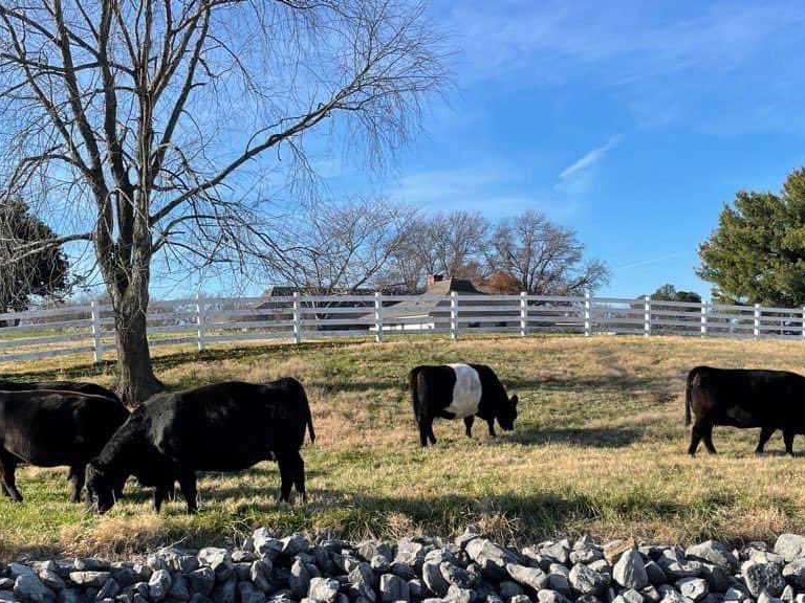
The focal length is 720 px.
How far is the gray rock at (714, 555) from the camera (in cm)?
504.9
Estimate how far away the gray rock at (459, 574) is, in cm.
461.3
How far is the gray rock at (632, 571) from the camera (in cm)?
474.6
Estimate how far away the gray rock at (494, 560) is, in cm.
483.2
